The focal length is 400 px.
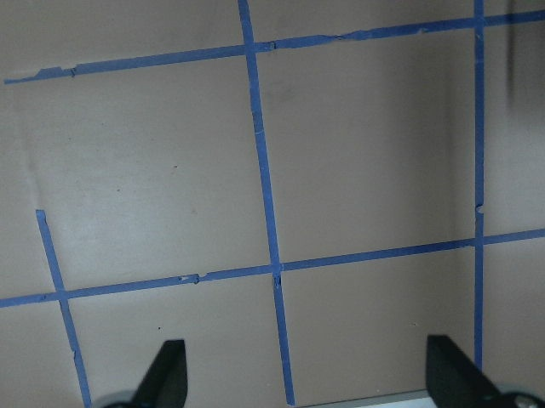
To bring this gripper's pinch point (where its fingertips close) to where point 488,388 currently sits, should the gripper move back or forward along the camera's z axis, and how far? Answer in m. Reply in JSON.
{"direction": "back", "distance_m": 0.050}

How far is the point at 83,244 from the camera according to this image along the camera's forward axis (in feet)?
1.448

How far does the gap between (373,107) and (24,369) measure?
512 millimetres

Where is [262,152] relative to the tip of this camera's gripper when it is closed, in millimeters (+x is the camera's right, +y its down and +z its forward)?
(-24, -115, 267)

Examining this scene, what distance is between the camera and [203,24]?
0.391m

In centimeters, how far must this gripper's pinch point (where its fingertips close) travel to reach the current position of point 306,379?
38.2

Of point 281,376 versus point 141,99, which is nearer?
point 141,99

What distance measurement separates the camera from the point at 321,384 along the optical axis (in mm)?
507

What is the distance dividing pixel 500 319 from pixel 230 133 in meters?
0.408

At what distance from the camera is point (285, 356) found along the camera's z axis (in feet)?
1.622

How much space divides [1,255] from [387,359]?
47.5cm

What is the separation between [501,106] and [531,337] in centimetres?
30.3

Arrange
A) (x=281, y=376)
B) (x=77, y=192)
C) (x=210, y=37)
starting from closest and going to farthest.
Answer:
(x=210, y=37)
(x=77, y=192)
(x=281, y=376)

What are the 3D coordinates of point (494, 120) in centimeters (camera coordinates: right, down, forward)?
(24.2, -9.4, 43.4)

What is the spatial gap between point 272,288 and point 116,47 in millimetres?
309

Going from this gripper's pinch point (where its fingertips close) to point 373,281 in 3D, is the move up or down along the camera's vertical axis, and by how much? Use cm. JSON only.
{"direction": "down", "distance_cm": 3.4}

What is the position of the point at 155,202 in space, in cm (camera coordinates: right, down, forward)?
(-13.0, -0.3, 43.5)

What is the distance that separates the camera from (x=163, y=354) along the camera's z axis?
134mm

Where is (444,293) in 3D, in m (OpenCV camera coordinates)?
(0.209, 0.108, 0.486)

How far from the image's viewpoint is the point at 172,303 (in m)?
0.467

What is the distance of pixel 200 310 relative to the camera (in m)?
0.471

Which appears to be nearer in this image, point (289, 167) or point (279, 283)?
point (289, 167)

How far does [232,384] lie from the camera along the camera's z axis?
0.500 meters

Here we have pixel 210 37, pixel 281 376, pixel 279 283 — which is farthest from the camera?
pixel 281 376

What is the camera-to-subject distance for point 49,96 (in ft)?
1.311

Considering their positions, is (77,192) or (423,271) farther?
(423,271)

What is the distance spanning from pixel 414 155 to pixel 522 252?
18.7 centimetres
